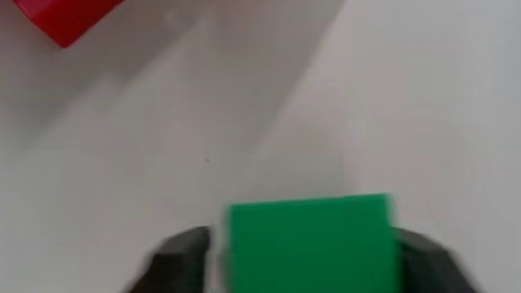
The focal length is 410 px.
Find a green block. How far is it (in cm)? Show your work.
Location: (316, 250)
Edge pixels: (229, 256), (396, 244)
Size in the image = sqrt((396 - 229)^2 + (256 - 244)^2) = 167 px
Actual size: about 3.4 cm
Depth = focal length * actual size / size in the image = 410 * 3.4 / 167 = 8.3 cm
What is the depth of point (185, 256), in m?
0.083
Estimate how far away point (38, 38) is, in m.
0.111
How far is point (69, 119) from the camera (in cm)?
11.0
